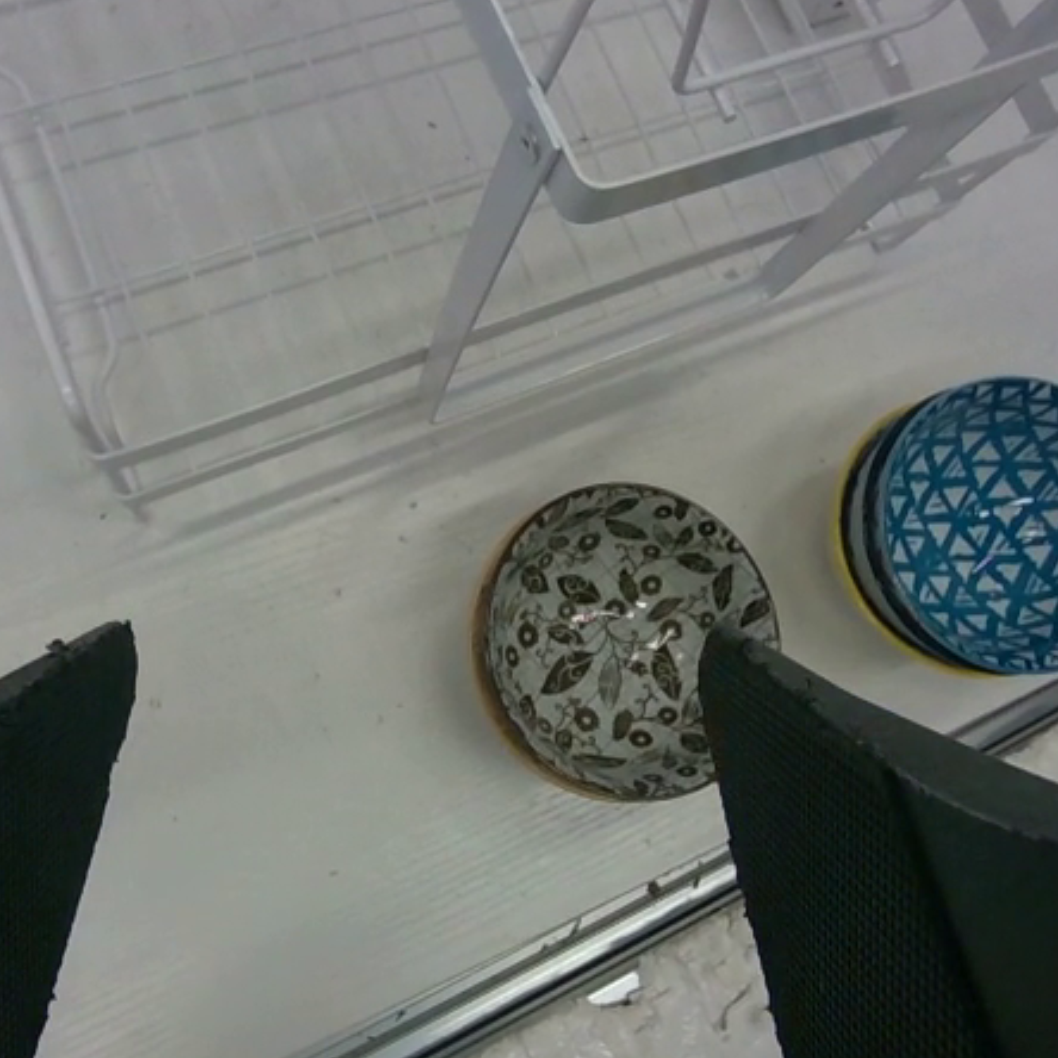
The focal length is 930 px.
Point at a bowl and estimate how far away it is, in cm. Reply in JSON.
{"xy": [604, 592], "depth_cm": 39.1}
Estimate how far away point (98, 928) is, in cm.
35.8
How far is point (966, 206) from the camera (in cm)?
49.0
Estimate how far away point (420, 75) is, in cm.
45.0
